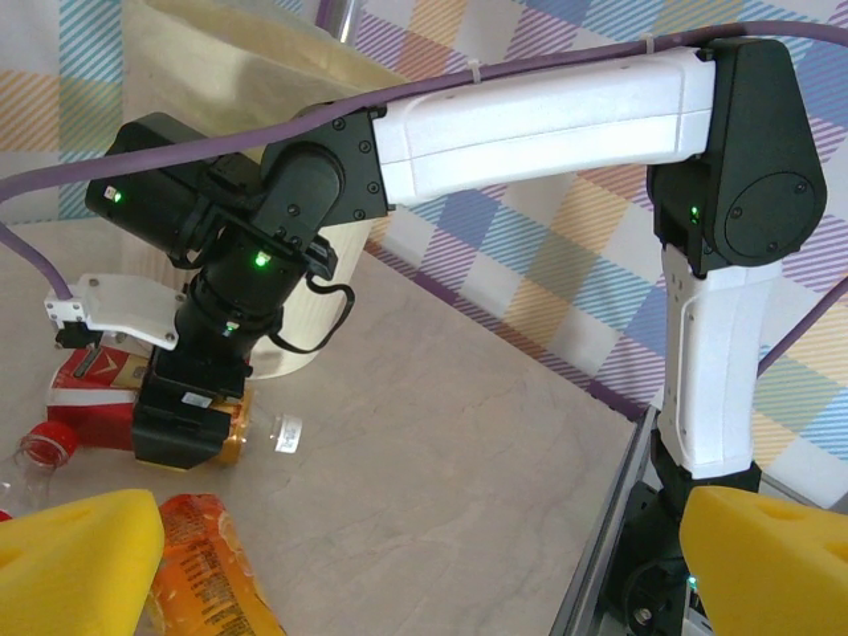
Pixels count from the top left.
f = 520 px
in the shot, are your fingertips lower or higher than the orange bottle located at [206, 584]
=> The fingertips are higher in the shot.
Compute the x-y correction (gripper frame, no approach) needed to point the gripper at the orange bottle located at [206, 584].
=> The gripper should go 117 millimetres left and 185 millimetres down.
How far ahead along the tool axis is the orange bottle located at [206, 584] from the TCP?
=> Around 125 millimetres to go.
